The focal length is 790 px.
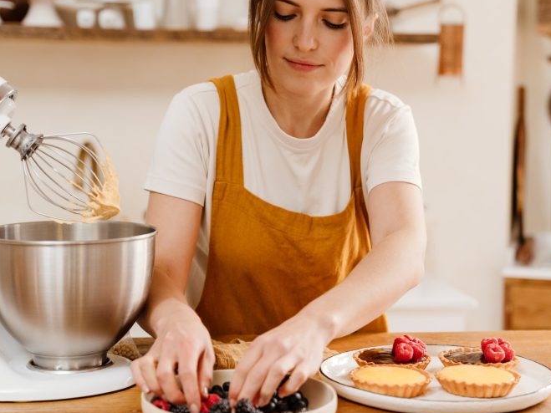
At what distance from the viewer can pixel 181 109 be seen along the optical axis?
1465 millimetres

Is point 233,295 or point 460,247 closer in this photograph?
point 233,295

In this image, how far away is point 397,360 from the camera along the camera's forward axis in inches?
44.2

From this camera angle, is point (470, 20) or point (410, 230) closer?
point (410, 230)

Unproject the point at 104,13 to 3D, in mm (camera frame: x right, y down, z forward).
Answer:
(-609, -688, 2819)

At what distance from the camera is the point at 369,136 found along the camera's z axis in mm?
1534

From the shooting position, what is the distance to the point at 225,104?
152 cm

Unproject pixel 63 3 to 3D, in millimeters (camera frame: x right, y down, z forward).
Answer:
(-775, -743, 2893)

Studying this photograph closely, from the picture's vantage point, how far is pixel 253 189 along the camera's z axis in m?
1.53

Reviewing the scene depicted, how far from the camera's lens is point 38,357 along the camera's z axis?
1.10 meters

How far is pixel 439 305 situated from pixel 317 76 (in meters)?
1.38

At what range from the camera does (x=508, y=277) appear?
9.72ft

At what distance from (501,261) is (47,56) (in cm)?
191

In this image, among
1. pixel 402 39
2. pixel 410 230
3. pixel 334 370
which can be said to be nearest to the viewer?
pixel 334 370

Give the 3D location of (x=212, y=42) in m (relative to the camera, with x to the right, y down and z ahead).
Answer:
(-0.22, -0.58, 2.81)

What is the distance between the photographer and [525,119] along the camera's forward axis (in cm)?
344

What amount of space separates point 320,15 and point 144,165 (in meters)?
1.80

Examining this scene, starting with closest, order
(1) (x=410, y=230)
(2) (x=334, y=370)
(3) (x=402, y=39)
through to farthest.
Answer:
(2) (x=334, y=370)
(1) (x=410, y=230)
(3) (x=402, y=39)

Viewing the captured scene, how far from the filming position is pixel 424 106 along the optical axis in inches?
119

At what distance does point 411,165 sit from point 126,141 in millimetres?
1779

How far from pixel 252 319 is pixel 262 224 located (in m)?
0.19

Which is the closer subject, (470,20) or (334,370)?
(334,370)

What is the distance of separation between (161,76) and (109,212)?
1.94m
